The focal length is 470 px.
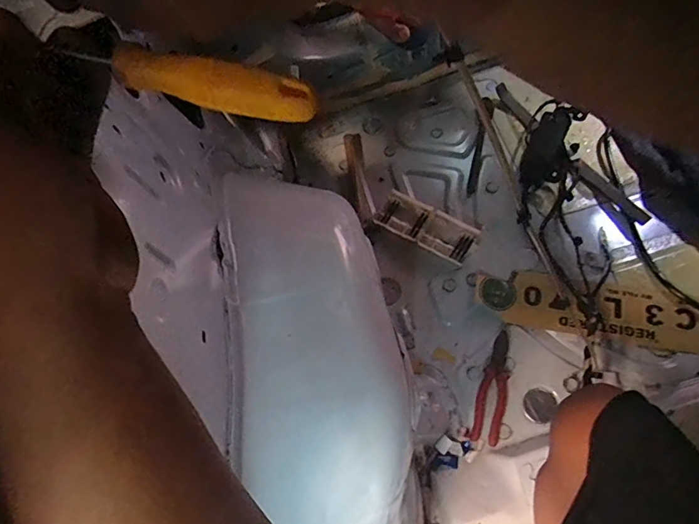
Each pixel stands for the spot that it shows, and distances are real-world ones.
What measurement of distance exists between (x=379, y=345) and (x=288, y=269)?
0.136 meters

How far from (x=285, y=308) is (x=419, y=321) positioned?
1.389ft

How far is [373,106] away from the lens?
105.2 centimetres

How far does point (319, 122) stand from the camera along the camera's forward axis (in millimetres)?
1067

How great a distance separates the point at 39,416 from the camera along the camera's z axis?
0.575ft

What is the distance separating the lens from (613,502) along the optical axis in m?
0.381

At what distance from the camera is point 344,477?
0.465m

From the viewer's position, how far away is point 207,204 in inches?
19.81

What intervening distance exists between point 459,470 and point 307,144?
29.26 inches

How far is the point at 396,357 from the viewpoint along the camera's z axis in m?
0.540

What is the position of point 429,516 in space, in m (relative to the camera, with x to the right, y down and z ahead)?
(0.131, 0.414, 0.752)

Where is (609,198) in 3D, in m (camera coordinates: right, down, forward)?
(0.529, -0.130, 0.906)

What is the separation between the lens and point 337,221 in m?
0.624

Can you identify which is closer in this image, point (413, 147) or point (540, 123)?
point (540, 123)

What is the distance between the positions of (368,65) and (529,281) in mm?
553

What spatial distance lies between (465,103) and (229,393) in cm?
83.5

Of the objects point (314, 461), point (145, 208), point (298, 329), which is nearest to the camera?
point (145, 208)

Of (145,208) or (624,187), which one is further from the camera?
(624,187)

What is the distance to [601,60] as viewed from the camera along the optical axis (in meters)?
0.512

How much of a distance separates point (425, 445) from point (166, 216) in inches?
22.89

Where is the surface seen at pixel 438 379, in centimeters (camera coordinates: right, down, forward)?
(16.1, 21.1, 83.1)

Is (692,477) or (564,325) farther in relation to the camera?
(564,325)

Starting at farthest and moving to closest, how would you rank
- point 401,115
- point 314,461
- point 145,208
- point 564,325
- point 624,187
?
point 401,115 → point 624,187 → point 564,325 → point 314,461 → point 145,208
